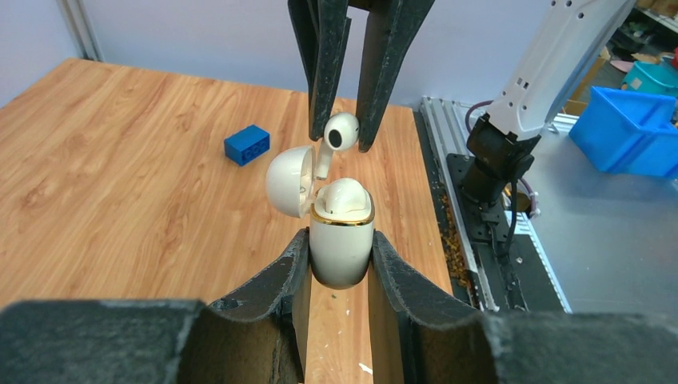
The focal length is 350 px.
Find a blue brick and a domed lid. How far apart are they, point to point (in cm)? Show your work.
Blue brick: pixel (247, 144), depth ≈ 53.9 cm
Domed lid: pixel (286, 180), depth ≈ 11.3 cm
Offset across the image ≈ 15.3 cm
Depth offset = 53.9 - 11.3 = 42.6 cm
Total distance = sqrt(offset across the image^2 + depth offset^2) = sqrt(15.3^2 + 42.6^2) = 45.3 cm
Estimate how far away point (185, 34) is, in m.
0.701
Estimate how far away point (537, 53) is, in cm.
40.9
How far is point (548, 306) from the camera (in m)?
0.451
